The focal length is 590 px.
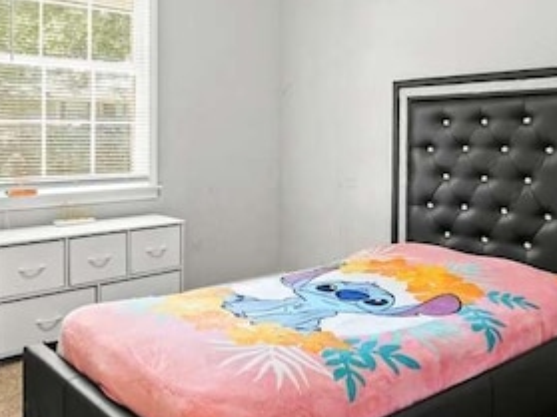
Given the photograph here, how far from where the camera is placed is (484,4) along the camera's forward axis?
3034 millimetres

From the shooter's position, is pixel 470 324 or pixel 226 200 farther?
pixel 226 200

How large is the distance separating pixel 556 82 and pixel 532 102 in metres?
0.13

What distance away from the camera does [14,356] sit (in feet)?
8.97

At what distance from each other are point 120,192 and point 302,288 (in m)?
1.39

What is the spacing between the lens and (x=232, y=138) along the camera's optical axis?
3.86 metres

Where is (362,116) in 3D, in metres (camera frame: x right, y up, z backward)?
(0.50, 0.57, -3.64)

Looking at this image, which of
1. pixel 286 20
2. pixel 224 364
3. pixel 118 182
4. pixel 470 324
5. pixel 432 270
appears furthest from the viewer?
pixel 286 20

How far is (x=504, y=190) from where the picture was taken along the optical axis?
292 cm

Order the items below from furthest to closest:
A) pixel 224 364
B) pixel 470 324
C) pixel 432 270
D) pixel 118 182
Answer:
pixel 118 182, pixel 432 270, pixel 470 324, pixel 224 364

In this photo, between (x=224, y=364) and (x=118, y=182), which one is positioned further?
(x=118, y=182)

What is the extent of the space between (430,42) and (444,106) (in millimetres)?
397

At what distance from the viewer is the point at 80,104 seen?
3.16 meters

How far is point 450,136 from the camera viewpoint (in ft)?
10.2

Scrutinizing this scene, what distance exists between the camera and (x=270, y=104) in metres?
4.06

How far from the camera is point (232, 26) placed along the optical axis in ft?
12.4

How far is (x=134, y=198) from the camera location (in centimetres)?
340

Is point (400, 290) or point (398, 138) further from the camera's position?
point (398, 138)

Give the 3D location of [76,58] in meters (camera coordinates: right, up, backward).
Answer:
(-1.12, 0.83, -3.11)

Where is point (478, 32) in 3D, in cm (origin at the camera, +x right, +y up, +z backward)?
(101, 91, -307)

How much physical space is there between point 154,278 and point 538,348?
1807mm

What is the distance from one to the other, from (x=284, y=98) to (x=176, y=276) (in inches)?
60.1

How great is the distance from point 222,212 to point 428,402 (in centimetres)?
225
